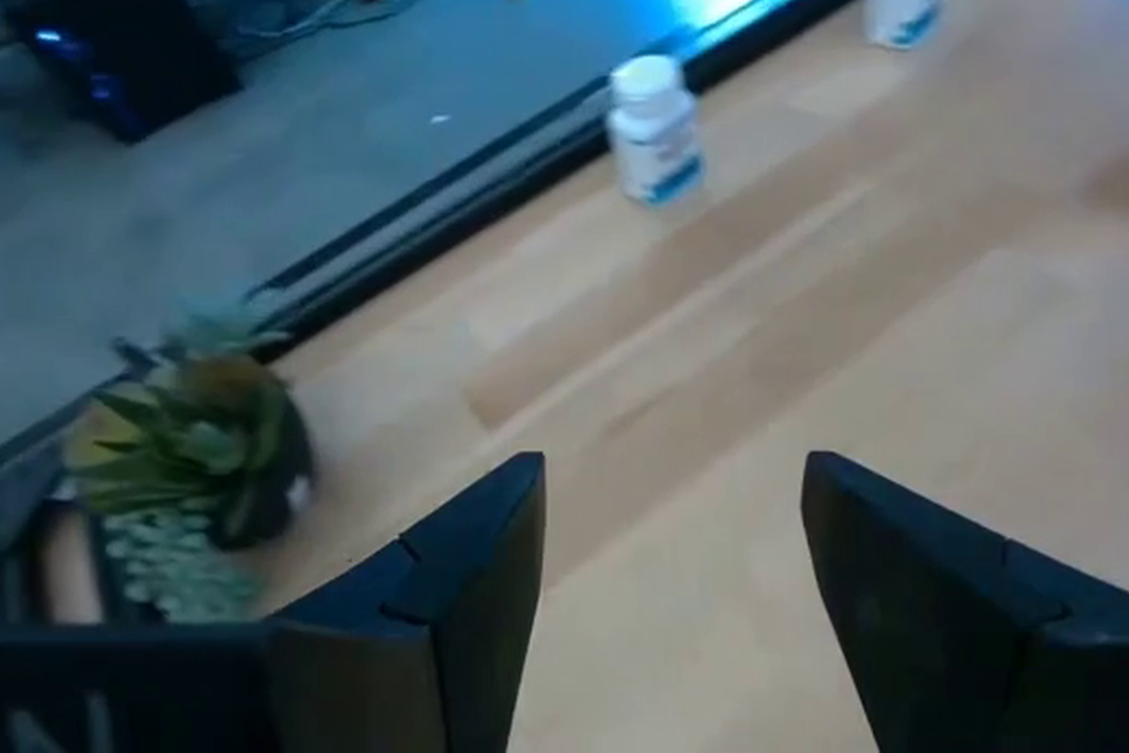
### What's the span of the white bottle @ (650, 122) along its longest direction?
Around 8.8 centimetres, longest side.

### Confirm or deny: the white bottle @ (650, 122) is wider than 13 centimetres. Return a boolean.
false

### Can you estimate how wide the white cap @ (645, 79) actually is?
Maybe 4.1 centimetres.

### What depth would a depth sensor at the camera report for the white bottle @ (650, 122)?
Around 42.1 centimetres.

